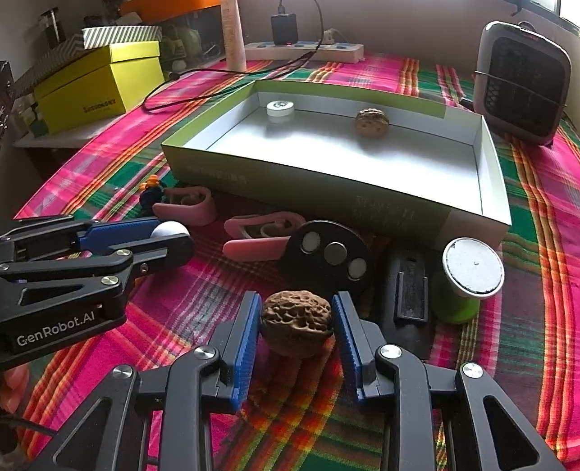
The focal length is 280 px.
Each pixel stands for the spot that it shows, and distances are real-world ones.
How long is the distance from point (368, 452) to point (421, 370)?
57mm

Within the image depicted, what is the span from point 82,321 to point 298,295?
86 mm

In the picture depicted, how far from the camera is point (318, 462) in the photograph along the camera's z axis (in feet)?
0.284

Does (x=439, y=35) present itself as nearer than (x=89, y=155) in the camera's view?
No

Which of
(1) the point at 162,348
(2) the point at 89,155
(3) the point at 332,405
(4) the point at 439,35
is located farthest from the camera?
(4) the point at 439,35

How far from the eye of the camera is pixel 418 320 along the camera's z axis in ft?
0.337

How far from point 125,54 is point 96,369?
18.44 inches

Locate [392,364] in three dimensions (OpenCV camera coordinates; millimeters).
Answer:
(29, 37, 70)

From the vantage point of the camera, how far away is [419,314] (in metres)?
0.106

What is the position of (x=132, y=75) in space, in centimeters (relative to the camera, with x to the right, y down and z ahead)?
(-27.7, -27.6, 36.8)

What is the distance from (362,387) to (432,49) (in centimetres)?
64.9

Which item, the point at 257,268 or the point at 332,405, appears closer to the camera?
the point at 332,405

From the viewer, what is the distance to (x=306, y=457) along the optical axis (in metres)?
0.089

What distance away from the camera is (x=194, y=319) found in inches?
5.41

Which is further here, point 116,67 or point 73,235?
point 116,67

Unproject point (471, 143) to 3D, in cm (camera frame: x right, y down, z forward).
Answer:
(17.4, -8.7, 21.4)

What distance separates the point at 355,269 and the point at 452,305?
0.056 m

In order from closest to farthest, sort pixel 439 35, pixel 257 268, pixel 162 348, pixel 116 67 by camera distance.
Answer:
pixel 162 348
pixel 257 268
pixel 116 67
pixel 439 35

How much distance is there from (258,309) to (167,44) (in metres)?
0.651

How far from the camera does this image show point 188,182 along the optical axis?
0.213 metres

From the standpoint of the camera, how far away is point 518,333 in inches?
4.20

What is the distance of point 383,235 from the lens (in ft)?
0.524

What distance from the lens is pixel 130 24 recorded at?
1.410 feet
